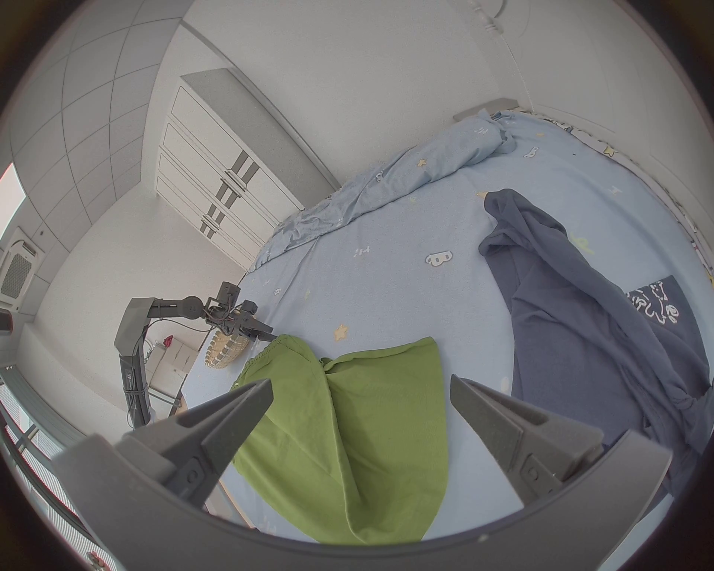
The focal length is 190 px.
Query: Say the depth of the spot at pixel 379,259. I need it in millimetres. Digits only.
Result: 450
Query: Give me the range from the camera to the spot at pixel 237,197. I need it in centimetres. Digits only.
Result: 143
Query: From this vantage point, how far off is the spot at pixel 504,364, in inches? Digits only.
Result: 7
